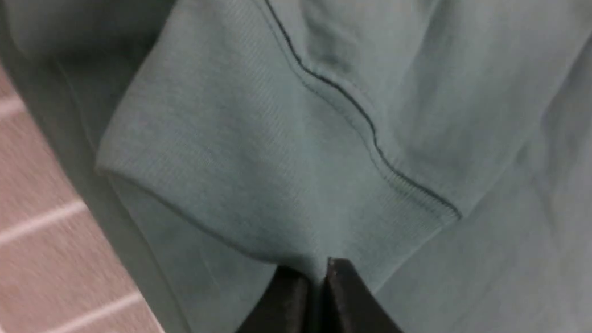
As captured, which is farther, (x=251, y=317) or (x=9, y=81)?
(x=9, y=81)

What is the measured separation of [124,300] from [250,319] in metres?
0.12

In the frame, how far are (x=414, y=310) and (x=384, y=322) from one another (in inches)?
4.98

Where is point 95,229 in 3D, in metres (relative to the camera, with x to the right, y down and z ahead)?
(-0.070, 0.022, 0.181)

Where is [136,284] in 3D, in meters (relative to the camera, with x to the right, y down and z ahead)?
(-0.057, 0.043, 0.187)

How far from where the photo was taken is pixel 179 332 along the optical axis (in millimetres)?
192

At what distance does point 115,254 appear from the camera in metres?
0.18

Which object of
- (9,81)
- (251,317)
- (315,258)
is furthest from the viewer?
(9,81)

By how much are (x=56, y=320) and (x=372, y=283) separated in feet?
0.36

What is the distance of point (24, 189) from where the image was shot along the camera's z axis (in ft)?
0.57

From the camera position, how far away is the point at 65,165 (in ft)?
0.58

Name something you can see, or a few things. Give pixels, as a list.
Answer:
- ribbed cuff [245,151]

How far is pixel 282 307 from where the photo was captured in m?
0.09

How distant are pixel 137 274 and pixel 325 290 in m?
0.10

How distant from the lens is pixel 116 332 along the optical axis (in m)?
0.19

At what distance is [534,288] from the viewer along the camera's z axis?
0.20m

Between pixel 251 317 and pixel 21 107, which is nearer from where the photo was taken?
pixel 251 317

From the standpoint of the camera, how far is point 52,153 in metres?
0.18
